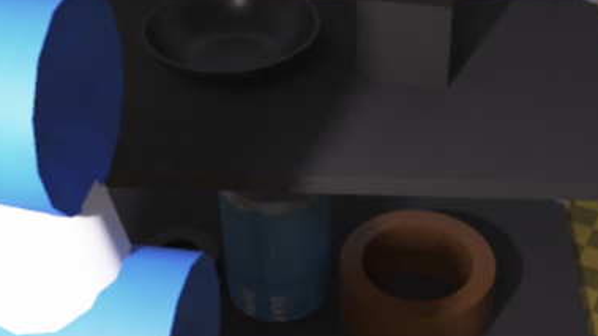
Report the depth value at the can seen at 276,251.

66.0 centimetres

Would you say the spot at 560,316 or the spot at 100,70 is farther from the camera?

the spot at 560,316

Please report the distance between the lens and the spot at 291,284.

68.1 centimetres

